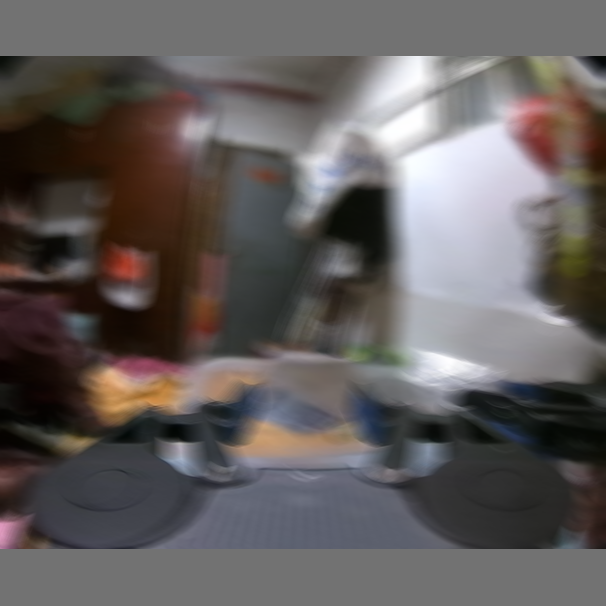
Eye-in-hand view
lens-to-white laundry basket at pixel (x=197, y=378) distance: 0.25 m.
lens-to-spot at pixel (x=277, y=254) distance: 2.58 m.
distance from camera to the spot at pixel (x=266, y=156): 2.30 m.
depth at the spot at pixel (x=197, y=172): 2.08 m.
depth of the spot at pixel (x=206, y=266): 2.42 m.
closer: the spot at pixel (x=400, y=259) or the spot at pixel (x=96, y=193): The spot at pixel (x=400, y=259).
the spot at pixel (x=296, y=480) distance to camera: 0.06 m.
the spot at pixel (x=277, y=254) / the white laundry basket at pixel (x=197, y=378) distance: 2.43 m.
